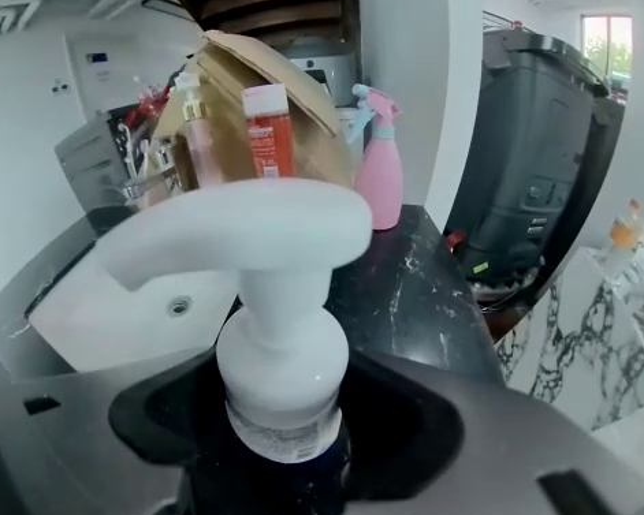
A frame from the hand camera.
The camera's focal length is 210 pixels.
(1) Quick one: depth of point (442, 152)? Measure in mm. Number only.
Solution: 508
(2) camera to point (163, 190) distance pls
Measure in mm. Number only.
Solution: 344
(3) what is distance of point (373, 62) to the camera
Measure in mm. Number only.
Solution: 1045
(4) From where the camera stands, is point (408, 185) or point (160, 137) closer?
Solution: point (160, 137)
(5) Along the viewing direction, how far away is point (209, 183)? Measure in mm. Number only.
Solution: 305
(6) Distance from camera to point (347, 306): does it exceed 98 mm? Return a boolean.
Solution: true
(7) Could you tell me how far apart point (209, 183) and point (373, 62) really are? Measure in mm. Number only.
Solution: 1494
